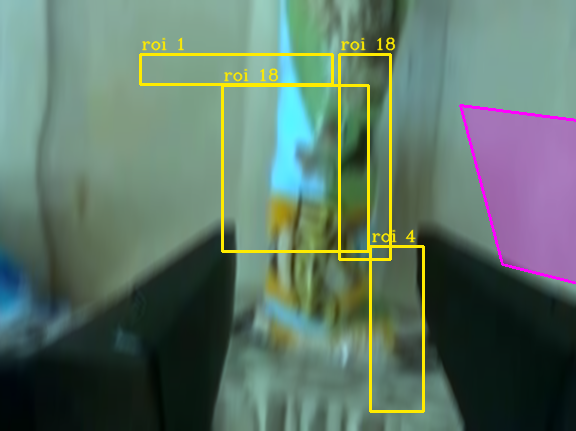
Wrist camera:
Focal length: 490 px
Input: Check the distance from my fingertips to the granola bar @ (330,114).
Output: 3.0 cm
